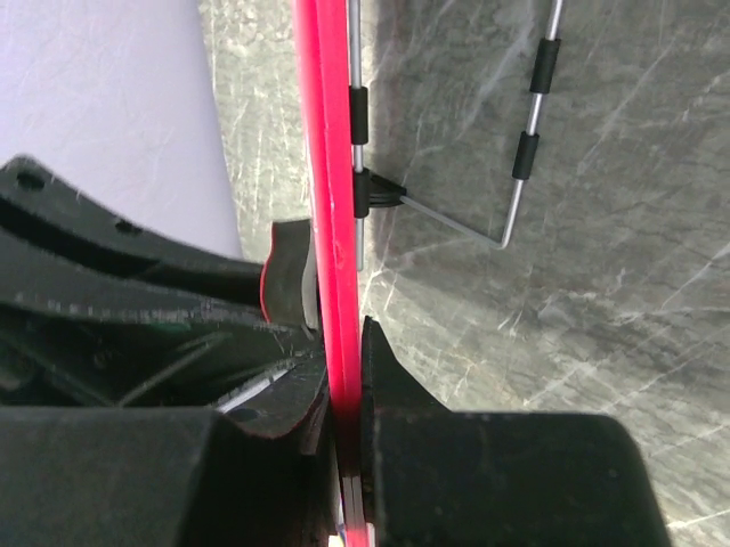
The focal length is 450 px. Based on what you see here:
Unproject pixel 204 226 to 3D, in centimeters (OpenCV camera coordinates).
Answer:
(-26.9, -7.1, 70.9)

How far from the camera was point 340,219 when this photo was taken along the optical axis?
69mm

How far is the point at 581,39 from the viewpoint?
0.713 ft

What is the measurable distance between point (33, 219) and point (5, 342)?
0.126 ft

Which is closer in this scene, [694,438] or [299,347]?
[299,347]

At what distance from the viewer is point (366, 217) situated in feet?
1.367

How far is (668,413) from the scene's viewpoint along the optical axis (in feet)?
0.818

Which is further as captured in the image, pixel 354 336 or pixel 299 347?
pixel 299 347

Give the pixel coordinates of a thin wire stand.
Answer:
[454,225]

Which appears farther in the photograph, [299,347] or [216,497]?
[299,347]

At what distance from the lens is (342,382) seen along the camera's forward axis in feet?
0.284

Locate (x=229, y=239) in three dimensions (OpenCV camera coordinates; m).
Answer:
(-0.240, -0.052, 0.744)

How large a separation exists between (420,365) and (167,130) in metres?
0.468

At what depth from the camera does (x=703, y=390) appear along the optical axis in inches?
9.05

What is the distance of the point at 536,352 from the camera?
31.1 cm

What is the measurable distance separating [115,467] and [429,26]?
310 mm

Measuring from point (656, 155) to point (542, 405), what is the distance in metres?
0.191

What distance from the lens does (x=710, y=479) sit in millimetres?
244
